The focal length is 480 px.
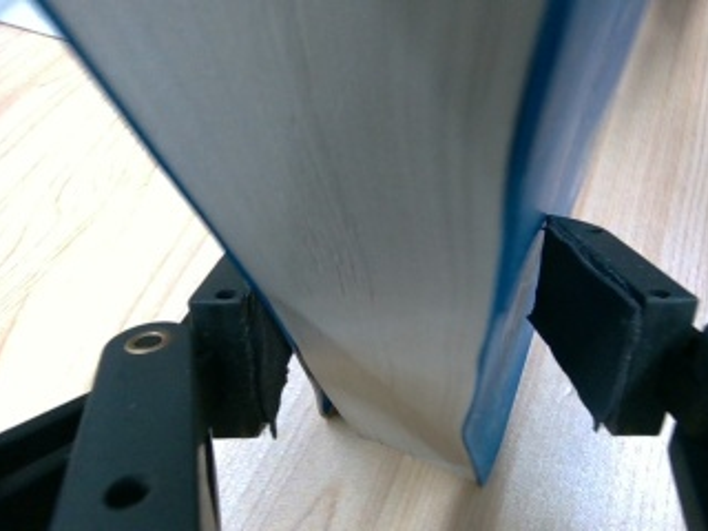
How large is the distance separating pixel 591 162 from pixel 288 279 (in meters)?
0.148

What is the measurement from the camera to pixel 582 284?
3.21 inches

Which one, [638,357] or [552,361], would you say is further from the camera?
[552,361]

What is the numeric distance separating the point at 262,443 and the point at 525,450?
0.243ft

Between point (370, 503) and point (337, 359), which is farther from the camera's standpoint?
point (370, 503)

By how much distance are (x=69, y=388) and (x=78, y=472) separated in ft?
0.410

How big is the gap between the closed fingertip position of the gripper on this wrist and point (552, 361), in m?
0.064

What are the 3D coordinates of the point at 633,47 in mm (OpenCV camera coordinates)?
(126, -98, 206)

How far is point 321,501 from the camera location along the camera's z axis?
0.424ft

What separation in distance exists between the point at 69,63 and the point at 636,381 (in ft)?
1.003

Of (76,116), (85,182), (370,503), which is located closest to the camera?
(370,503)

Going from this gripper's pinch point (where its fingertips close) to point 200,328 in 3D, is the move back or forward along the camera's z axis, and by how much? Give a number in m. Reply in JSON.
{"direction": "back", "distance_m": 0.027}

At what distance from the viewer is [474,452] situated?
110 mm

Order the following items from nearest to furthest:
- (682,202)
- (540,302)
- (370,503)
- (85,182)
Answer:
(540,302), (370,503), (682,202), (85,182)

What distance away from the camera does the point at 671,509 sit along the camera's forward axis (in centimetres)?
11.1

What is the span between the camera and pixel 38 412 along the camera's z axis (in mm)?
157

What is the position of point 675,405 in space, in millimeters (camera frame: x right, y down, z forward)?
(51, 22, 72)

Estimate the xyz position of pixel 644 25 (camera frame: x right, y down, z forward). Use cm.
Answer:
(13.6, -11.2, 21.3)

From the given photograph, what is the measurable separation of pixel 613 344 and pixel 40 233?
0.691 ft

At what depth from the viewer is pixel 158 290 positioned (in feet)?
0.576

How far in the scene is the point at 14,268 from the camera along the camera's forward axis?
0.632 ft

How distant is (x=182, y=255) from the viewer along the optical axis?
0.183 metres

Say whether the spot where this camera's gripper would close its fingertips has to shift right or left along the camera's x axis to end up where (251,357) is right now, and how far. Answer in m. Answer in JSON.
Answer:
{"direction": "left", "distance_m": 0.030}

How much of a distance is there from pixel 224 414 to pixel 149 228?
12.8 cm

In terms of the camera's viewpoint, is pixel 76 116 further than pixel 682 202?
Yes

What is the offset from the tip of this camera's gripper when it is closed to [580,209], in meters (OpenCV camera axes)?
(0.067, -0.015, 0.057)

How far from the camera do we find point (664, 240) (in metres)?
0.152
